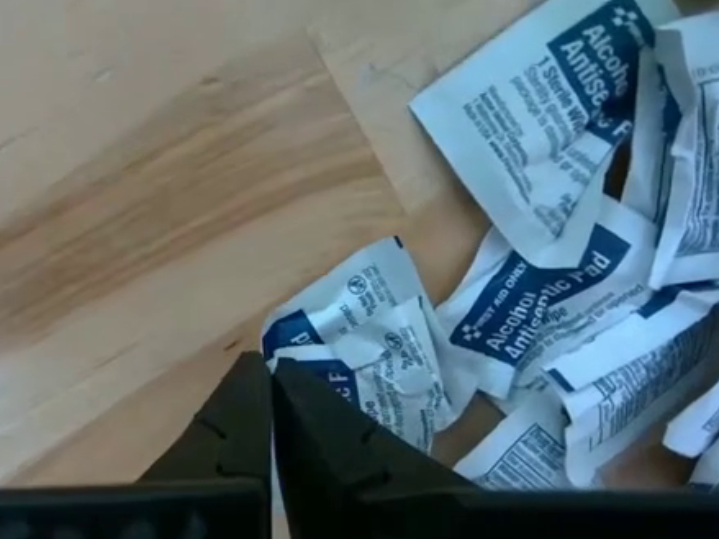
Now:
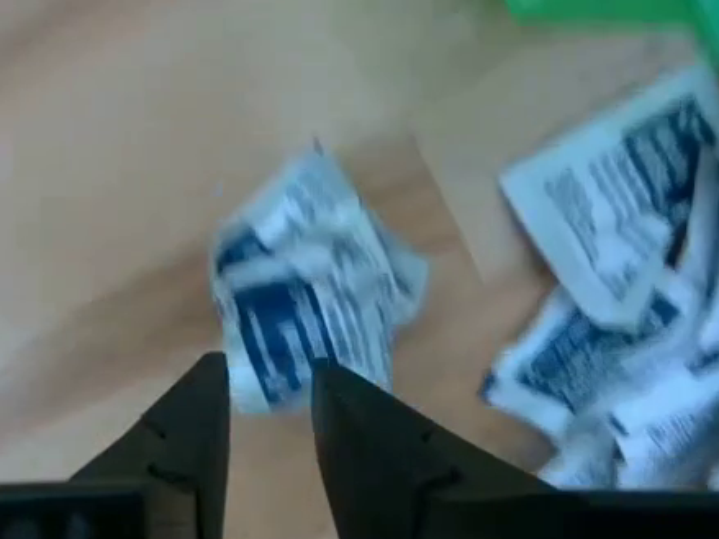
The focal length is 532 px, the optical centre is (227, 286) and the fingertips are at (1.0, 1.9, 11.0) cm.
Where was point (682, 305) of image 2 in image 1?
[628, 239]
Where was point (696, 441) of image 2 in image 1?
[651, 391]
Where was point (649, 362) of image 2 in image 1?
[595, 307]
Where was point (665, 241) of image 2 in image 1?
[606, 165]
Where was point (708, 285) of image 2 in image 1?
[656, 214]
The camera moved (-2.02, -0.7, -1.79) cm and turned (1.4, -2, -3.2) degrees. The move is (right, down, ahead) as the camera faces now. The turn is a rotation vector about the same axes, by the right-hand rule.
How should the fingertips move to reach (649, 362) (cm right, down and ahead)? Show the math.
In image 1: (595, 307)
Lens distortion: small
With the camera's turn undone = (595, 307) rotated by (-1.4, 2, 3.2) degrees = (622, 342)
Shift in x = 622 - 649 = -27 px
Pixels from centre = 622 - 227 = 395 px
Depth = (focal length × move right - pixels from centre × move ahead) / shift = (532 × (-2.02) - 395 × (-1.79)) / (-27) = (-1074.64 - (-707.05)) / (-27) = -367.59 / (-27) = 13.6 cm
Right of the camera ≈ 11.0 cm
Down from the camera ≈ 2.0 cm
From the fingertips = (right, down, depth) - fingertips = (11.0, 2.0, 13.6) - (1.0, 1.9, 11.0) = (10.0, 0.1, 2.6) cm
Between the fingers? no
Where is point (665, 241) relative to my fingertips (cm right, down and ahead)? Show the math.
In image 1: (606, 165)
Lens distortion: small
With the camera's turn undone = (606, 165) rotated by (-1.4, 2, 3.2) degrees = (639, 198)
Shift in y = 198 - 241 = -43 px
Pixels from centre = 198 - 286 = -88 px
Depth = (focal length × move down - pixels from centre × move ahead) / shift = (532 × (-0.7) - (-88) × (-1.79)) / (-43) = (-372.4 - 157.52) / (-43) = -529.92 / (-43) = 12.3 cm
Right of the camera ≈ 10.3 cm
Down from the camera ≈ -1.0 cm
From the fingertips = (right, down, depth) - fingertips = (10.3, -1.0, 12.3) - (1.0, 1.9, 11.0) = (9.3, -2.9, 1.3) cm
Between the fingers? no
